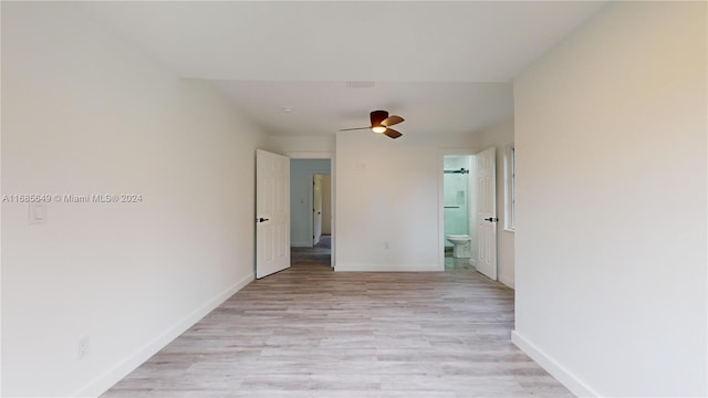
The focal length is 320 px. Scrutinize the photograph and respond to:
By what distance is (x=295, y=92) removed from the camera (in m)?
3.29

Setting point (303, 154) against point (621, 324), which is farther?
point (303, 154)

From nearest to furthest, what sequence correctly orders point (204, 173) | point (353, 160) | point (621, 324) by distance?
1. point (621, 324)
2. point (204, 173)
3. point (353, 160)

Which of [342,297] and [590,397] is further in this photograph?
[342,297]

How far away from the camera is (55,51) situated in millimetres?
1619

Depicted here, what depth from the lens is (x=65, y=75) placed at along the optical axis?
1679mm

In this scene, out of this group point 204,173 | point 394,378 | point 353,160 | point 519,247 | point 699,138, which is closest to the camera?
point 699,138

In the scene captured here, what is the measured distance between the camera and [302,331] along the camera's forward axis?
2.83m

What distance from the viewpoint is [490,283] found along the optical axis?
14.6 feet

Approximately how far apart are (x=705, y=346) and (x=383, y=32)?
2.15 meters

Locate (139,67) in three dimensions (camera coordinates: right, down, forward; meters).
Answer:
(-1.52, -0.93, 2.24)

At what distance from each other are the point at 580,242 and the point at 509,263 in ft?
8.74

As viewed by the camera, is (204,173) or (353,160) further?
(353,160)

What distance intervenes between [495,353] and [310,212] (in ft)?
20.8

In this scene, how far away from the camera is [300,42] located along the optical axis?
2.09 meters

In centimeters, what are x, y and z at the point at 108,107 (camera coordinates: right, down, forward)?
(-153, -57, 197)

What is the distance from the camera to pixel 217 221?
347 centimetres

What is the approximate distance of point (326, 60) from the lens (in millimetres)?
2338

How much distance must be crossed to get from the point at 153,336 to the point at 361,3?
271 centimetres

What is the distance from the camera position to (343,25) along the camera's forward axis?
6.23ft

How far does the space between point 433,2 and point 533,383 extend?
238cm

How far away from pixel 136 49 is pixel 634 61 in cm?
296

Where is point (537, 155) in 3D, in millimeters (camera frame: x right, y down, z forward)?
(1332, -318, 2299)
